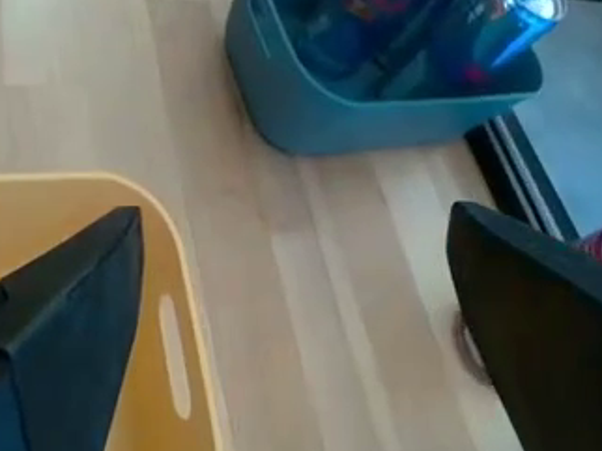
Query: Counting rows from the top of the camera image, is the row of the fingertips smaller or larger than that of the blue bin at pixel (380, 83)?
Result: The row number is larger for the fingertips.
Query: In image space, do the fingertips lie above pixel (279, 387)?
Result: Yes.
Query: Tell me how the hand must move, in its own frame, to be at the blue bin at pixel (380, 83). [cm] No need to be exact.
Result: Move 9 centimetres right, 6 centimetres down and 33 centimetres forward.
